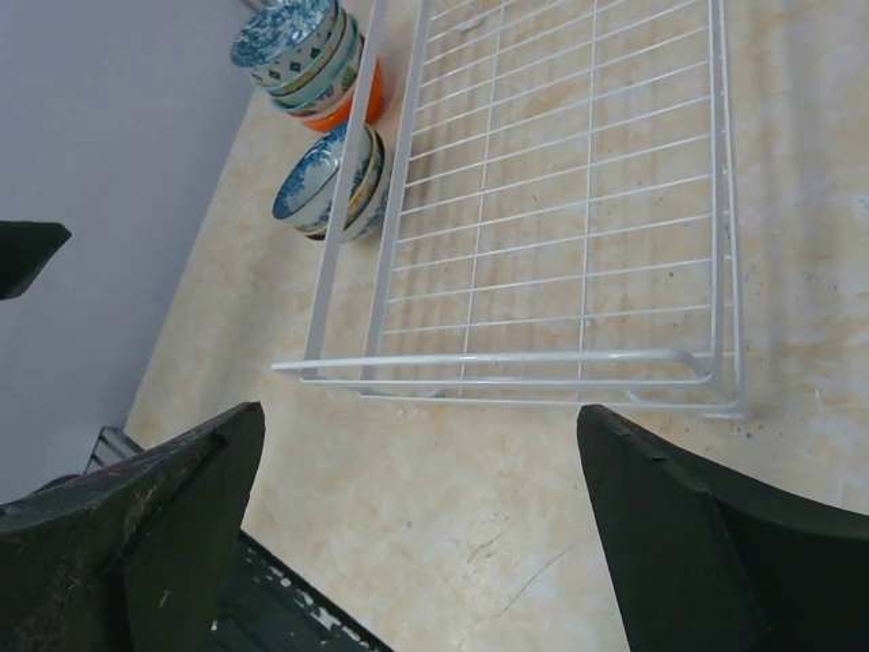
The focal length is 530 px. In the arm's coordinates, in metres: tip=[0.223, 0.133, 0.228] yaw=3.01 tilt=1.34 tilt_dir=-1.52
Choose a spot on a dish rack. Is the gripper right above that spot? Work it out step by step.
Dish rack: pixel (560, 261)
Spot straight below the gripper: (653, 484)
Offset right in the image ~ -0.042 m
Offset up in the image ~ 0.163 m
Image right, in the arm's axes = (cos(yaw), sin(yaw)) = (cos(3.01), sin(3.01)) = (-0.991, 0.131)
Image up, in the arm's axes = (-sin(yaw), cos(yaw)) = (-0.131, -0.991)
Move = offset right * image right + offset up * image up = -0.042 * (-0.991, 0.131) + 0.163 * (-0.131, -0.991) = (0.020, -0.167) m
Goal = tip + move = (0.223, 0.133) + (0.020, -0.167) = (0.243, -0.034) m
Length of the move = sqrt(0.020**2 + (-0.167)**2) = 0.168 m
Lined up (within 0.02 m)? 0.168 >= 0.02, so no
